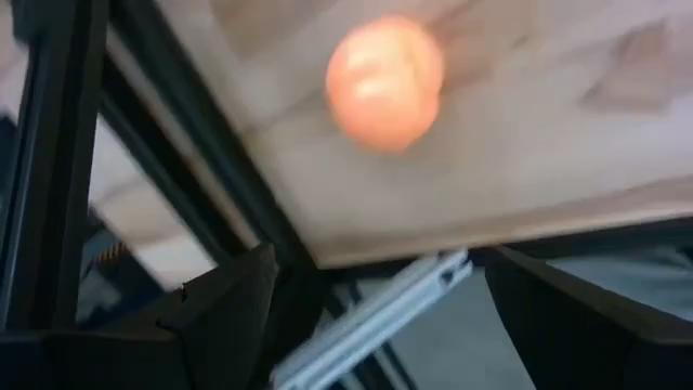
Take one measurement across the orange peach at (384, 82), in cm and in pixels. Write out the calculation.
Physical size ≈ 5.2 cm
Edges: (326, 75), (440, 90)
Size in the image = √((440 - 326)² + (90 - 75)²) = 115 px
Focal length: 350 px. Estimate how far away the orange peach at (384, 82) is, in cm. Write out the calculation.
Distance from the camera = focal length · physical size / size in the image = 350 · 5.2 / 115 = 15.8 cm
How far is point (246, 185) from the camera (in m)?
0.247
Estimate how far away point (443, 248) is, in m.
0.251
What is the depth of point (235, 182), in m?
0.247
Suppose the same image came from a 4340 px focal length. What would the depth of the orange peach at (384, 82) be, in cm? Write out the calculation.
Distance from the camera = focal length · physical size / size in the image = 4340 · 5.2 / 115 = 196.2 cm
